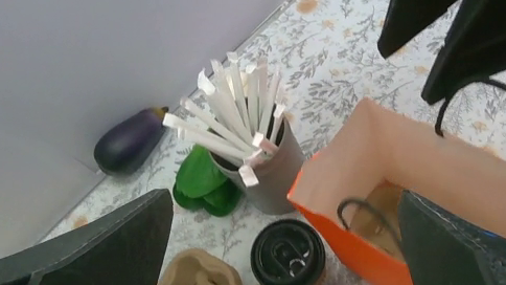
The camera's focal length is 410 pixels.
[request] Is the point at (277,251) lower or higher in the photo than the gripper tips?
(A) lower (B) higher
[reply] A
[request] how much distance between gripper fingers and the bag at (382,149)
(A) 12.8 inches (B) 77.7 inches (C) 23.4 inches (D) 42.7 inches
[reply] A
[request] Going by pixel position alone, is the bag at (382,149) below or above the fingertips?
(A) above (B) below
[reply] A
